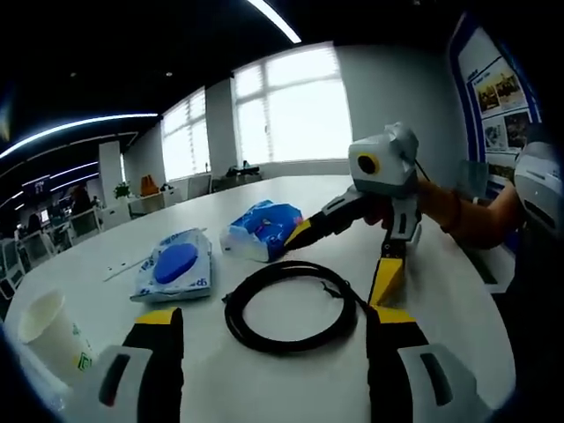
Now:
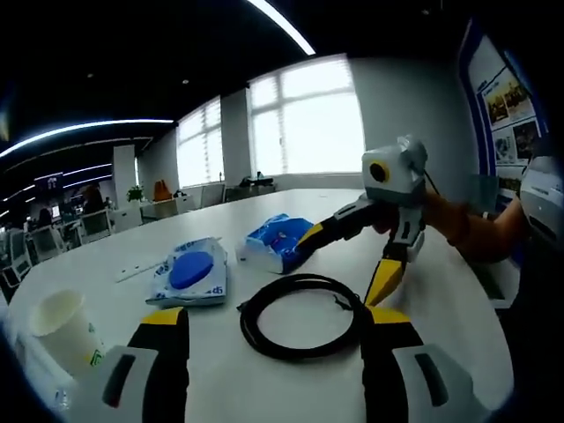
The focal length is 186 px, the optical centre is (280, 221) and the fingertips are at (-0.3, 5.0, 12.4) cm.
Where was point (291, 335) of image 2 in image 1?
[278, 326]
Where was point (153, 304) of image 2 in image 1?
[138, 301]
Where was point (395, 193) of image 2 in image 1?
[386, 185]
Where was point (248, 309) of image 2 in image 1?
[233, 301]
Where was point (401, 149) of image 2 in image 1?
[390, 138]
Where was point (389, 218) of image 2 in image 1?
[381, 210]
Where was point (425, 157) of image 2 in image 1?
[416, 146]
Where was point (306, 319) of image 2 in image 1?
[293, 309]
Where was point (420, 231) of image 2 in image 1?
[417, 223]
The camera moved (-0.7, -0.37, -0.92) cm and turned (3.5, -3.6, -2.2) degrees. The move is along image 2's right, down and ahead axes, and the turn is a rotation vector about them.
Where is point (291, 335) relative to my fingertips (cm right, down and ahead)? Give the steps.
In image 1: (278, 326)
Lens distortion: too large to triangulate
Estimated depth ≈ 15.6 cm
Right of the camera ≈ 1.0 cm
Down from the camera ≈ 11.0 cm
Offset = (right, down, depth) - fingertips = (1.0, 11.0, 15.6) - (-0.3, 5.0, 12.4) = (1.3, 6.0, 3.2) cm
Between the fingers? no
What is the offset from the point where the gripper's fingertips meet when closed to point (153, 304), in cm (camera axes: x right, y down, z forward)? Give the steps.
In image 1: (138, 301)
Lens distortion: too large to triangulate
Estimated depth ≈ 17.4 cm
Right of the camera ≈ -15.9 cm
Down from the camera ≈ 10.3 cm
Offset = (right, down, depth) - fingertips = (-15.9, 10.3, 17.4) - (-0.3, 5.0, 12.4) = (-15.6, 5.3, 5.0) cm
Between the fingers? no
